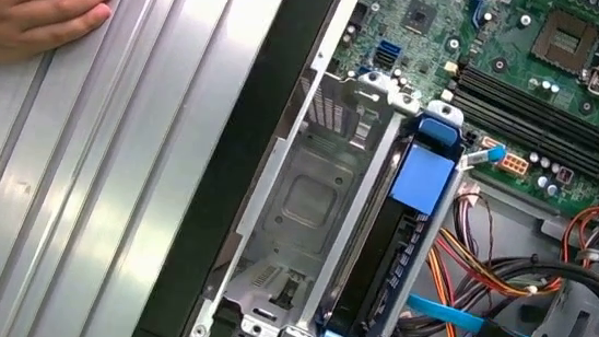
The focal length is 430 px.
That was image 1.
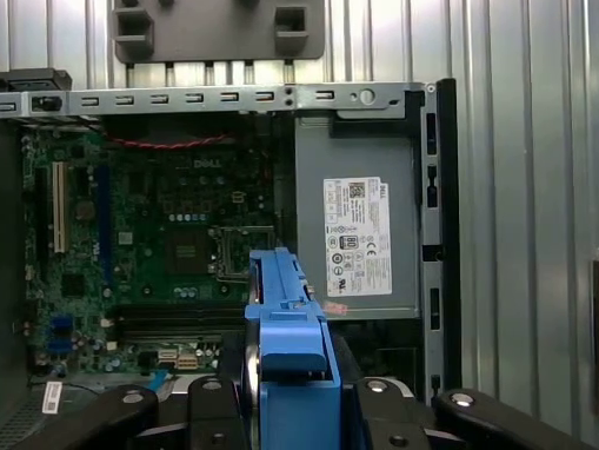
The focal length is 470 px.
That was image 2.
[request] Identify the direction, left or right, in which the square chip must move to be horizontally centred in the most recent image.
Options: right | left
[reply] right
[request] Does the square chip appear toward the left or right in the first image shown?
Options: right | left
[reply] right
